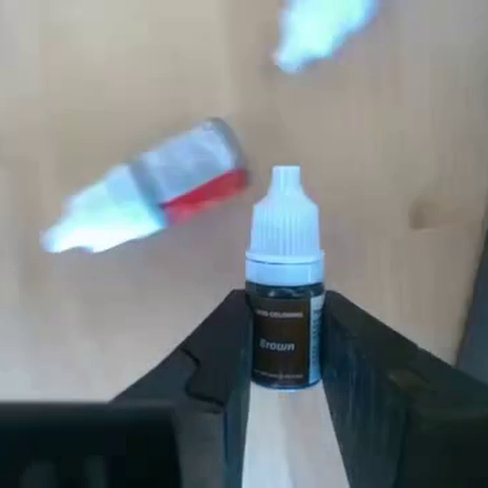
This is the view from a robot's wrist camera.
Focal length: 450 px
**Under 2 inches from my fingertips to the white-tipped bottle at (283, 255)?**
Yes.

